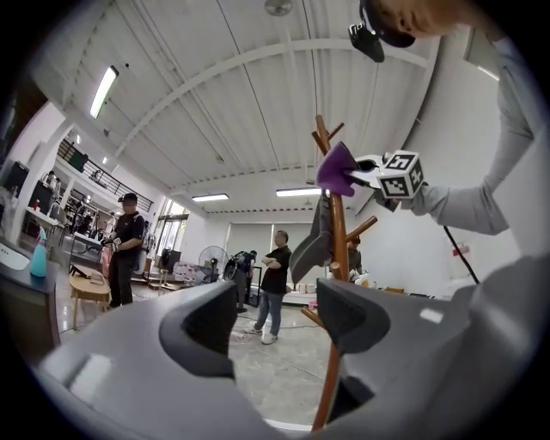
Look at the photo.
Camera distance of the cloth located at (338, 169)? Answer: 1.1 ft, roughly.
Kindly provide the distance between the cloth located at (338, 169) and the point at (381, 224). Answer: roughly 9.5 ft
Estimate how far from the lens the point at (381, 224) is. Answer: Roughly 7.6 ft.
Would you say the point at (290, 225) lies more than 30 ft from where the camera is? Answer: No.
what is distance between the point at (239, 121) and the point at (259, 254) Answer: About 11.4 ft.
